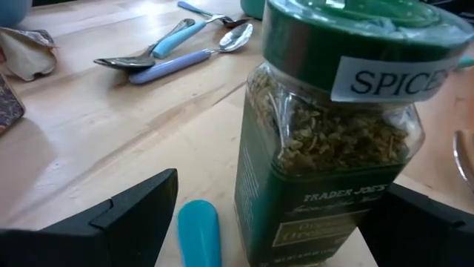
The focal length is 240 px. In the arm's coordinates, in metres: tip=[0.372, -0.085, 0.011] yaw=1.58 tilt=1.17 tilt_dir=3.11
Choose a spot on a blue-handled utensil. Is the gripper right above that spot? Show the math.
Blue-handled utensil: pixel (198, 219)
Spot straight below the gripper: (251, 214)
Gap right in the picture ≈ -0.028 m
Gap up in the picture ≈ -0.007 m
Picture right, in the arm's axes = (cos(yaw), sin(yaw)) = (cos(1.58), sin(1.58)) = (-0.009, 1.000)
Picture up, in the arm's axes = (-sin(yaw), cos(yaw)) = (-1.000, -0.009)
Move = gap right × picture right + gap up × picture up = -0.028 × (-0.009, 1.000) + (-0.007) × (-1.000, -0.009) = (0.007, -0.028) m
Target = tip + move = (0.372, -0.085) + (0.007, -0.028) = (0.379, -0.113) m
Distance to move = √(0.007² + (-0.028)²) = 0.029 m
Lined up (within 0.02 m)? 0.029 ≥ 0.02, so no
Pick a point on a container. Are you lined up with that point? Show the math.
Container: pixel (363, 56)
Spot straight below the gripper: (251, 214)
Gap right in the picture ≈ 0.006 m
Gap up in the picture ≈ -0.026 m (as if seen from straight overhead; perspective puts the point's pixel above the landing spot)
Picture right, in the arm's axes = (cos(yaw), sin(yaw)) = (cos(1.58), sin(1.58)) = (-0.009, 1.000)
Picture up, in the arm's axes = (-sin(yaw), cos(yaw)) = (-1.000, -0.009)
Move = gap right × picture right + gap up × picture up = 0.006 × (-0.009, 1.000) + (-0.026) × (-1.000, -0.009) = (0.026, 0.006) m
Target = tip + move = (0.372, -0.085) + (0.026, 0.006) = (0.398, -0.079) m
Distance to move = √(0.026² + 0.006²) = 0.027 m
Lined up (within 0.02 m)? 0.027 ≥ 0.02, so no
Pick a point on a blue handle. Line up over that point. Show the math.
Blue handle: pixel (175, 40)
Spot straight below the gripper: (251, 214)
Gap right in the picture ≈ -0.080 m
Gap up in the picture ≈ 0.204 m
Picture right, in the arm's axes = (cos(yaw), sin(yaw)) = (cos(1.58), sin(1.58)) = (-0.009, 1.000)
Picture up, in the arm's axes = (-sin(yaw), cos(yaw)) = (-1.000, -0.009)
Move = gap right × picture right + gap up × picture up = -0.080 × (-0.009, 1.000) + 0.204 × (-1.000, -0.009) = (-0.203, -0.082) m
Target = tip + move = (0.372, -0.085) + (-0.203, -0.082) = (0.169, -0.167) m
Distance to move = √((-0.203)² + (-0.082)²) = 0.219 m
Lined up already (within 0.02 m)? 0.219 ≥ 0.02, so no
